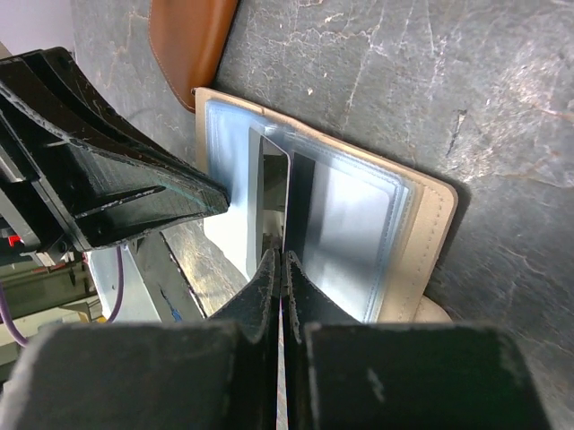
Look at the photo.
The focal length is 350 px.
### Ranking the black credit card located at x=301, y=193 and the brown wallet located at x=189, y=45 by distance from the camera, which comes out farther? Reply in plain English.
It's the brown wallet.

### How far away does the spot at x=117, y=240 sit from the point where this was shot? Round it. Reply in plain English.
The camera is 20 cm from the spot at x=117, y=240.

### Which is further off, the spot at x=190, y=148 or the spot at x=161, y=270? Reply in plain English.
The spot at x=161, y=270 lies farther out.

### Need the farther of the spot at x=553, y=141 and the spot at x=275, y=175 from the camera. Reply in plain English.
It's the spot at x=275, y=175.

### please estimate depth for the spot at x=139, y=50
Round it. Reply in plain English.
I'd say 30 cm.

